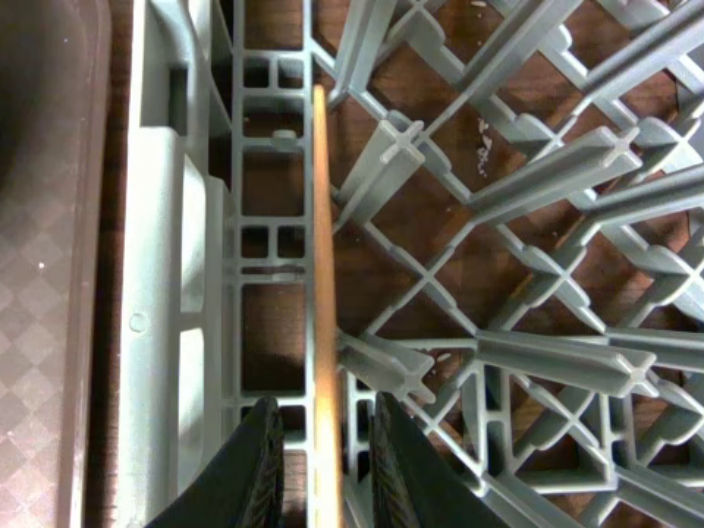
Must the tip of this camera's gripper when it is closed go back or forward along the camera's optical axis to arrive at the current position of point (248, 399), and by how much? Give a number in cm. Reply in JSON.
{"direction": "forward", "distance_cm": 7.7}

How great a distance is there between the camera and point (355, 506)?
16.0 centimetres

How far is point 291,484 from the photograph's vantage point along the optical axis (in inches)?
6.92

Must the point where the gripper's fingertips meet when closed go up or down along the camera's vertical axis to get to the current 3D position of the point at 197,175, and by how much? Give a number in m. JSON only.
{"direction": "up", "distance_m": 0.057}

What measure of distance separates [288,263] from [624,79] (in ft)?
0.478

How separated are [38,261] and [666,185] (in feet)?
0.748

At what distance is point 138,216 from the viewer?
0.091 m

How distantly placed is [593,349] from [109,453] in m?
0.170

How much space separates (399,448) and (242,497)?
27 millimetres

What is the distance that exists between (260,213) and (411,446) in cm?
12.8

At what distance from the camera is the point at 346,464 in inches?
6.79

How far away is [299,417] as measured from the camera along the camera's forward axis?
176 millimetres

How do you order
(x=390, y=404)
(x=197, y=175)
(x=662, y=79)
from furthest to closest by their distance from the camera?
(x=662, y=79) → (x=197, y=175) → (x=390, y=404)

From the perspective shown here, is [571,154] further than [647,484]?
No

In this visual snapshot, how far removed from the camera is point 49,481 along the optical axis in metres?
0.170

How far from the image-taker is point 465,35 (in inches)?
8.32

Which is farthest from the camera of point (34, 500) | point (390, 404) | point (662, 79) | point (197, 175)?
point (662, 79)

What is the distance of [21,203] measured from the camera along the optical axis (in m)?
0.179

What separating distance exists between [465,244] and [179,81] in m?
0.132

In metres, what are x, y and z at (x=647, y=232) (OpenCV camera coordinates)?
(0.130, -0.014, 0.219)

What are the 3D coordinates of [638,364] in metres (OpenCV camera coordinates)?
(0.064, 0.023, 0.111)

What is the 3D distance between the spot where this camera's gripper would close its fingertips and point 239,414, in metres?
0.082

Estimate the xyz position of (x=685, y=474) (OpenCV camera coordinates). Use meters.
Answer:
(0.130, 0.082, 0.194)

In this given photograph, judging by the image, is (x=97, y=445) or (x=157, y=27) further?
(x=97, y=445)

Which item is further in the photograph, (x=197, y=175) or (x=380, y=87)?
(x=380, y=87)

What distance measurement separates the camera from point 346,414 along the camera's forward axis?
6.88 inches

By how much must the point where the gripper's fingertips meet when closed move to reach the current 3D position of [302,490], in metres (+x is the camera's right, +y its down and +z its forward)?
(-0.011, 0.049, 0.080)
